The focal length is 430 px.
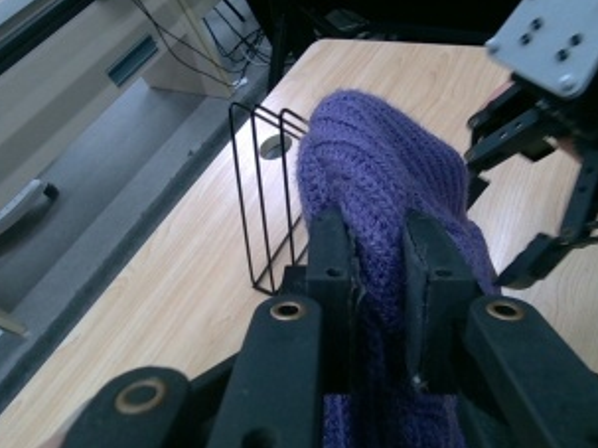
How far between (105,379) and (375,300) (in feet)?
1.519

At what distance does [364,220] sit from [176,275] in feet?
1.513

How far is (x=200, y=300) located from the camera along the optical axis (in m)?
0.488

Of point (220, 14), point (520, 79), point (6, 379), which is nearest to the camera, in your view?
point (520, 79)

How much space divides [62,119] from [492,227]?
52.30 inches

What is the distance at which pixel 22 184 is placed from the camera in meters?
1.307

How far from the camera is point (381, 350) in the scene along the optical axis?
0.296ft

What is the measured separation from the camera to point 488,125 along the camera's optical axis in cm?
25.6

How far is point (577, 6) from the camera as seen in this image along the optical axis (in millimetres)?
174

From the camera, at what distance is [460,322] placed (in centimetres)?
7.5

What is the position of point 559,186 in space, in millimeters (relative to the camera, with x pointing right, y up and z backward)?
(263, 38, -412)

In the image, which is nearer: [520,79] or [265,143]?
[520,79]

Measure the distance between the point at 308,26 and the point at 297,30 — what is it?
0.175 ft

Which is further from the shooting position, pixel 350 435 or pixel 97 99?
pixel 97 99

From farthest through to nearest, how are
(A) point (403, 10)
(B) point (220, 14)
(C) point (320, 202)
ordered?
(B) point (220, 14), (A) point (403, 10), (C) point (320, 202)

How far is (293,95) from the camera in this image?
657 mm

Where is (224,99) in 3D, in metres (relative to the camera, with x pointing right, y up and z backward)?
(-0.306, 0.513, -1.776)

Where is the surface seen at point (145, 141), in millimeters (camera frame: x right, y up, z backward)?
(-630, 342, -1794)

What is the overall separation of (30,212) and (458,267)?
2018 millimetres

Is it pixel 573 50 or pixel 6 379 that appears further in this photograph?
pixel 6 379

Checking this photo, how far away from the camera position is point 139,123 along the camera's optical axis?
1895 mm

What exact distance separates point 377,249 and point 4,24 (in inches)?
53.95

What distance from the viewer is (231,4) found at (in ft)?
6.732
